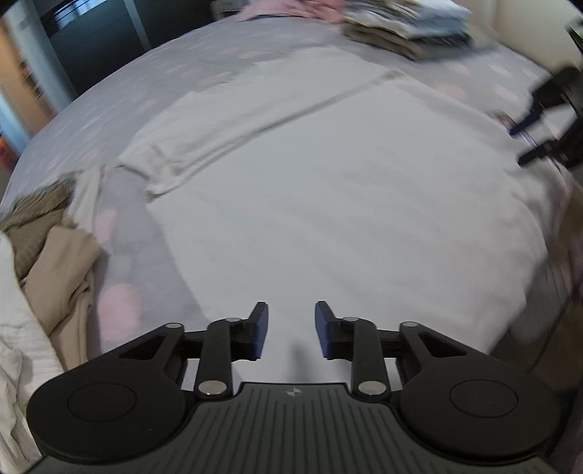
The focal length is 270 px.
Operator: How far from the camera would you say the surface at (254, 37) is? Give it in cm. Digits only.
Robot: 73.9
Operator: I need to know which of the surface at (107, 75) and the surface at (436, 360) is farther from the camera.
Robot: surface at (107, 75)
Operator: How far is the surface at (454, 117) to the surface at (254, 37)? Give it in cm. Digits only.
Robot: 75.4
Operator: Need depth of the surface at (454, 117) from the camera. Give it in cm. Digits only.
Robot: 34.9
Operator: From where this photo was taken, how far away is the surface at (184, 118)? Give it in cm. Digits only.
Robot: 44.9
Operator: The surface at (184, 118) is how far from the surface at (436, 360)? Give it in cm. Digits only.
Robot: 53.3
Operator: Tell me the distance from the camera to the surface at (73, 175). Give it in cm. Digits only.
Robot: 37.8
